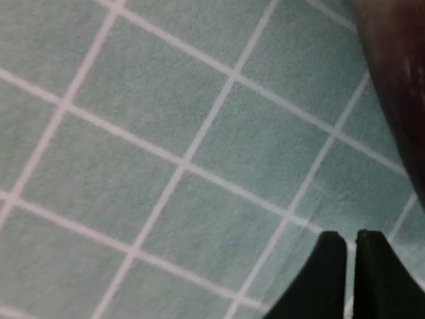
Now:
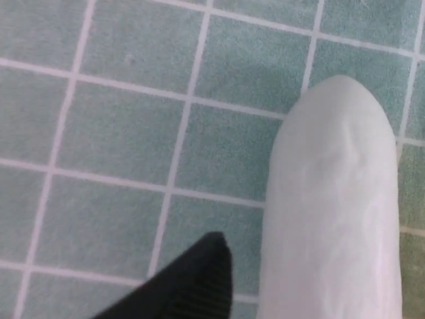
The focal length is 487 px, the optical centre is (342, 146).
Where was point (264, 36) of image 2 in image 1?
out of view
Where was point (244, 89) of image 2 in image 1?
out of view
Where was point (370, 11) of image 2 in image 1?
out of view
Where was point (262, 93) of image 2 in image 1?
out of view
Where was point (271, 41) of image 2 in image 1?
out of view
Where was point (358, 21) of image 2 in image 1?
out of view
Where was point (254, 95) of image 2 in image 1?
out of view
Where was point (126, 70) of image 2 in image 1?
out of view
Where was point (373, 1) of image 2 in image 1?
out of view
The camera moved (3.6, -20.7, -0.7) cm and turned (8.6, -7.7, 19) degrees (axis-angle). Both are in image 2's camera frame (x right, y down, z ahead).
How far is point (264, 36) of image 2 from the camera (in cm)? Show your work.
In image 1: out of view, so can't triangulate
Estimated depth ~ 21.6 cm
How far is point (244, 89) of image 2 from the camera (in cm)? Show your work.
In image 1: out of view, so can't triangulate
Estimated depth ~ 21.3 cm
